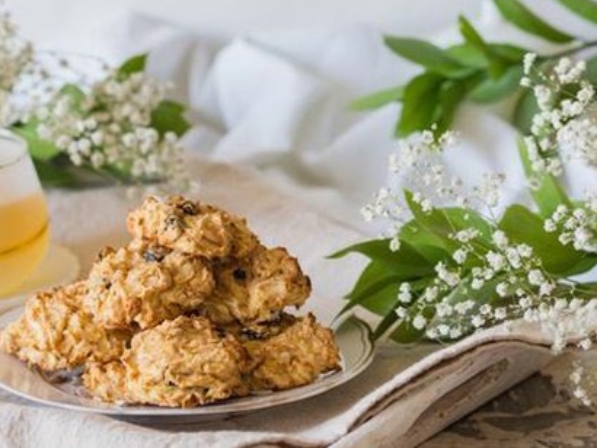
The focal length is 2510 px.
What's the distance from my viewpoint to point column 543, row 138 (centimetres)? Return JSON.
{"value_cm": 108.8}
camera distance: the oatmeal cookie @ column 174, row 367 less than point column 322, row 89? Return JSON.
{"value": true}
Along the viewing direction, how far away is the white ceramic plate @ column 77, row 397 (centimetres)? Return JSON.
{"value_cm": 110.8}
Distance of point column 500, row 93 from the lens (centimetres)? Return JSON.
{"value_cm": 151.1}
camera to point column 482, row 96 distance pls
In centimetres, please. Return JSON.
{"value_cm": 151.3}
